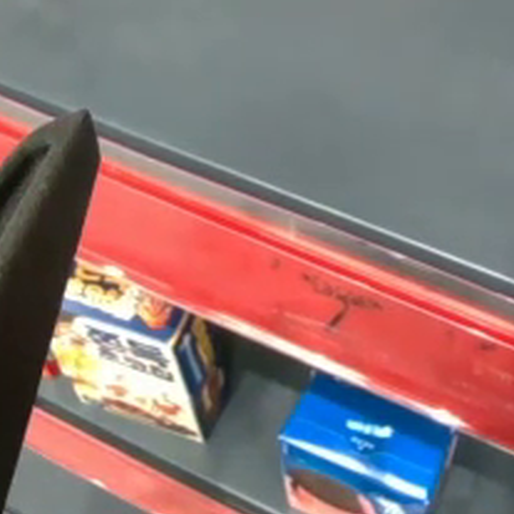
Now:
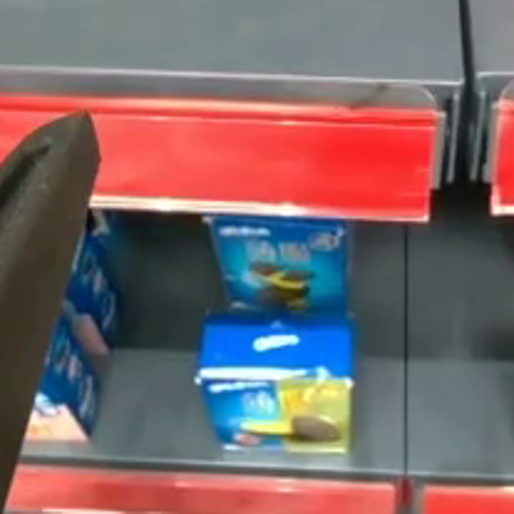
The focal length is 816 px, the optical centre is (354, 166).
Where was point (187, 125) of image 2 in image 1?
out of view
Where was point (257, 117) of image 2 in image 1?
out of view
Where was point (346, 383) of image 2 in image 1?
out of view
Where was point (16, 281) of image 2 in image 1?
on the gripper
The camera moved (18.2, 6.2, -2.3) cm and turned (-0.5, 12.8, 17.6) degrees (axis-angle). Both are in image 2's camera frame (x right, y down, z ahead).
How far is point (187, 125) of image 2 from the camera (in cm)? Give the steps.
Same point in image 1: out of view, so can't triangulate
Depth by eye ≈ 26.4 cm
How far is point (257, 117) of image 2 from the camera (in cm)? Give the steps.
Same point in image 1: out of view, so can't triangulate
Depth by eye ≈ 26.1 cm
